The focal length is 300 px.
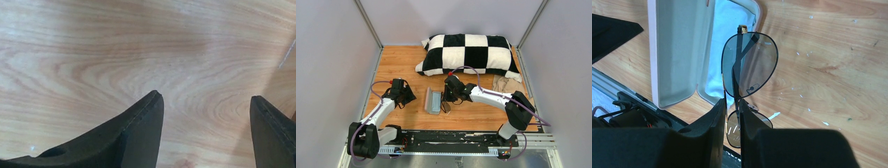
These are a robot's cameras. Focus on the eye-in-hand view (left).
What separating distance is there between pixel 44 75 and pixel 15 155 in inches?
1.97

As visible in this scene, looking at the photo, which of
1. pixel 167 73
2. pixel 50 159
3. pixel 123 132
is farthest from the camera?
pixel 167 73

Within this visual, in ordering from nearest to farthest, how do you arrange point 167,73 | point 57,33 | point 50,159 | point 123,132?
point 50,159 < point 123,132 < point 57,33 < point 167,73

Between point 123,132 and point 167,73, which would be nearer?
point 123,132

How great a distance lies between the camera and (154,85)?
17.9 cm

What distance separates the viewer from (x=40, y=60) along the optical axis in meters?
0.161

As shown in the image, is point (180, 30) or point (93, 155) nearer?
point (93, 155)

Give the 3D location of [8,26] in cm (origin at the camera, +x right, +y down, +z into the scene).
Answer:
(-6.4, -2.7, 15.1)

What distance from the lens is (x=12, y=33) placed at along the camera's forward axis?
0.153 metres

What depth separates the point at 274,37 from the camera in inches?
7.07

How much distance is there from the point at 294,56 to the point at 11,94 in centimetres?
16.9

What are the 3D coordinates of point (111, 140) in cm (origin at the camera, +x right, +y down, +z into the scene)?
(-1.0, 1.6, 9.1)

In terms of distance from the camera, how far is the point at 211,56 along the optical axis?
17.7 cm

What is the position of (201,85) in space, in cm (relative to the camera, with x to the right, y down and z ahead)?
(3.3, 0.1, 18.5)

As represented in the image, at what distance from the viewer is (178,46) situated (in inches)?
6.73

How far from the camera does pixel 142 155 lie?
0.364ft

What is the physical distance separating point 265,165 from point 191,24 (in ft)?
0.294

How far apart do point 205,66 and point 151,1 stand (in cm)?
5.2

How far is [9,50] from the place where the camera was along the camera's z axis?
0.156 m

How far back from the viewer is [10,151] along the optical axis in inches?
7.11

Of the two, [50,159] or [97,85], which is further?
[97,85]

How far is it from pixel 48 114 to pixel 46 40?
42 mm

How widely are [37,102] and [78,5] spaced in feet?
0.183
